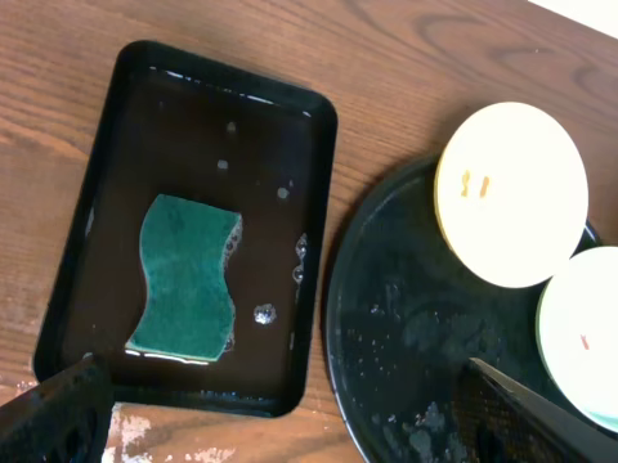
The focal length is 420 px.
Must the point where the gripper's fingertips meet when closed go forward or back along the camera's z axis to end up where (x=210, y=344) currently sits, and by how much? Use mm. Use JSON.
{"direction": "forward", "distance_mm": 223}

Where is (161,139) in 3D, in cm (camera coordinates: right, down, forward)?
(-12.4, -7.7, 34.5)

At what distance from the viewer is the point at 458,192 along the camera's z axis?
1.396ft

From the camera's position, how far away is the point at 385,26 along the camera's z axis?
1.531 ft

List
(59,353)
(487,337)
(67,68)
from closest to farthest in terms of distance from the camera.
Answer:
1. (59,353)
2. (67,68)
3. (487,337)

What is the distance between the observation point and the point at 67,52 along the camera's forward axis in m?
0.34

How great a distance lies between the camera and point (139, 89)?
0.35 m

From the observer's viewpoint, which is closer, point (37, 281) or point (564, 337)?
point (37, 281)

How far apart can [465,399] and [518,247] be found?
39.7 cm

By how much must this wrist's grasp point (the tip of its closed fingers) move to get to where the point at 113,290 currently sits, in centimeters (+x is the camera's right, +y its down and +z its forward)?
(-14.2, 1.0, 21.3)

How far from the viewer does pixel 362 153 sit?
421 mm

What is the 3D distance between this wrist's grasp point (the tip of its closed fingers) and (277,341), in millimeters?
259

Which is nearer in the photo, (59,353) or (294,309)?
(59,353)

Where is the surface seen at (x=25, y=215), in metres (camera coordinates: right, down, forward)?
(-0.215, -0.012, 0.303)

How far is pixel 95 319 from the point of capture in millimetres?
300

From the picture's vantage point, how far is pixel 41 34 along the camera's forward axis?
13.14 inches

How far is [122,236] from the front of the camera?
0.32 m

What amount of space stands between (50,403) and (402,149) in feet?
1.35

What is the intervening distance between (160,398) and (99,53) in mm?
290

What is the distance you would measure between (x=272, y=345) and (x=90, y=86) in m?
0.27

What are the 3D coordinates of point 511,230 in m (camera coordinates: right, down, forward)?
(0.210, -0.001, 0.447)

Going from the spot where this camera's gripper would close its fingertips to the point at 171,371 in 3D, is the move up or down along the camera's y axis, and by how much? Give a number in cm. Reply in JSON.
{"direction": "down", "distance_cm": 7.3}

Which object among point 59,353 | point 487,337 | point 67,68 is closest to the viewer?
point 59,353

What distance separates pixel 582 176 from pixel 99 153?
482 millimetres

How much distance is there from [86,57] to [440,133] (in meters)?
0.35

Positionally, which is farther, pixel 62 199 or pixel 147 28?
pixel 147 28

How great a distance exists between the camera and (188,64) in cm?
34.8
